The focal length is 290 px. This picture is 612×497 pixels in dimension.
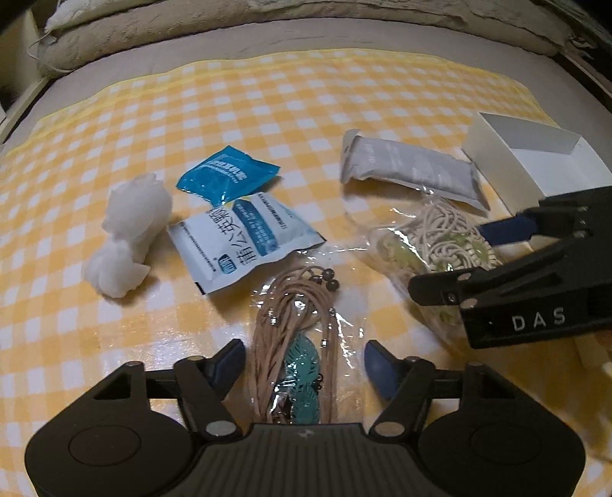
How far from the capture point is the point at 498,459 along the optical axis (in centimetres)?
4.1

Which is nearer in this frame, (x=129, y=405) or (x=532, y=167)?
(x=129, y=405)

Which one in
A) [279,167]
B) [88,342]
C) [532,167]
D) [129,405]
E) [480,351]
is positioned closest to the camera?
[129,405]

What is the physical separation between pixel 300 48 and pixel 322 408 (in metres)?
0.503

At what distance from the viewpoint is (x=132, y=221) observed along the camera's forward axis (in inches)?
5.75

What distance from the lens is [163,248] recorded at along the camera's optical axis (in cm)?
18.2

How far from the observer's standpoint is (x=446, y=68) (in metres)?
0.360

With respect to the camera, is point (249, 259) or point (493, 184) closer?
point (249, 259)

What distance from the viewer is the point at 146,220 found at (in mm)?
152

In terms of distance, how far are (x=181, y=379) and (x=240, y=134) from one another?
243 millimetres

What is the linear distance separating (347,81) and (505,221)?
0.276m

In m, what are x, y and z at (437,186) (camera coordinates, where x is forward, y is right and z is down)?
(0.207, 0.109, -0.076)

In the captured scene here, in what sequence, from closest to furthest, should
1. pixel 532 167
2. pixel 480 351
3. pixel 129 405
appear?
pixel 129 405, pixel 480 351, pixel 532 167

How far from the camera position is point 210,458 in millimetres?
49

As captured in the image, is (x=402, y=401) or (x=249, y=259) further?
(x=249, y=259)

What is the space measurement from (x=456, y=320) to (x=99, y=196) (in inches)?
11.70

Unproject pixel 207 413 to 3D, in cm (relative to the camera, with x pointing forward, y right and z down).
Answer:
(6.6, -2.6, 3.5)

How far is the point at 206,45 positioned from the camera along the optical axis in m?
0.371

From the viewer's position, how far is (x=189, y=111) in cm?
26.4

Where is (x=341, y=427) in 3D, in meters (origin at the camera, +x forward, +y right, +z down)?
(0.062, 0.009, 0.036)

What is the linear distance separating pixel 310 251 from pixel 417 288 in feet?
0.263

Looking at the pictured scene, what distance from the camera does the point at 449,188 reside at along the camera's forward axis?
208 mm

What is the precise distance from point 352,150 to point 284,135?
0.249 ft
